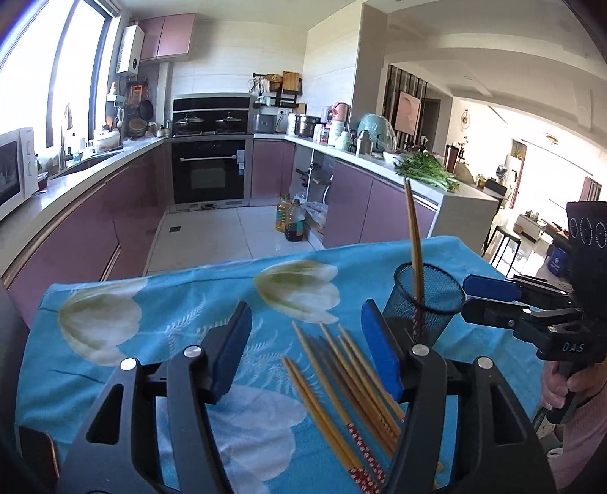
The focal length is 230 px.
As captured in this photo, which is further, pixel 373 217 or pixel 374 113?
pixel 374 113

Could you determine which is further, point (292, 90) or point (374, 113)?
point (292, 90)

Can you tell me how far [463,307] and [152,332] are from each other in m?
0.32

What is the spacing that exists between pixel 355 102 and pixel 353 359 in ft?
6.23

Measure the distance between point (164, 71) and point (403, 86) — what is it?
3408 mm

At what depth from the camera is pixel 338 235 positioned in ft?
4.85

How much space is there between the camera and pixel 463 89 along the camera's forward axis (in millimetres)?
2908

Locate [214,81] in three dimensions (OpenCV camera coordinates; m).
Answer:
(-1.036, -1.867, 2.026)

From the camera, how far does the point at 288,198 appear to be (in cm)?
210.6

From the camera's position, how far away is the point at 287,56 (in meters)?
2.15

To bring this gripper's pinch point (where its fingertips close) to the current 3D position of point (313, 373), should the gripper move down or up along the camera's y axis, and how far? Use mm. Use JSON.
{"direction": "down", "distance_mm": 102}

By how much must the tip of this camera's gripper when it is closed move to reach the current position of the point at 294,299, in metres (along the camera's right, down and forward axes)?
(-0.016, 0.041, 0.191)

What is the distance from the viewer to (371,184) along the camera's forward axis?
1.10m

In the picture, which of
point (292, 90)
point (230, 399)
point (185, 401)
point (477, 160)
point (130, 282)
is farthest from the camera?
point (477, 160)

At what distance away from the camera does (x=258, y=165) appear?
88.87 inches

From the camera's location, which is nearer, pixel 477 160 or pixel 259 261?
pixel 259 261

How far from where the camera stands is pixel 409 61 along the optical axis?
228.9cm

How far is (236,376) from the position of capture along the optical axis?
207 mm

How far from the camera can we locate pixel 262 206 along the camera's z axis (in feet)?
8.14

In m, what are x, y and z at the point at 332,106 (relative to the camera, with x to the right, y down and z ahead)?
(0.224, -1.174, 1.722)

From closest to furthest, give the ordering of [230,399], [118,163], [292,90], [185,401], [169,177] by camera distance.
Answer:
1. [185,401]
2. [230,399]
3. [118,163]
4. [169,177]
5. [292,90]

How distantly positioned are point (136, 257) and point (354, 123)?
183.8cm

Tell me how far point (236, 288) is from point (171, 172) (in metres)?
2.17

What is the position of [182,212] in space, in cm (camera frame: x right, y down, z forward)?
(-127.0, -33.5, 215.5)

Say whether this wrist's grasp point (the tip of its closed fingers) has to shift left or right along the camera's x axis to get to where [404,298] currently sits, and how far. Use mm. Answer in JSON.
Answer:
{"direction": "right", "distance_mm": 96}

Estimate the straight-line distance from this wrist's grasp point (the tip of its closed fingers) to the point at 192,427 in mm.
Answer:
94

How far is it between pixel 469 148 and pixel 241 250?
4970 millimetres
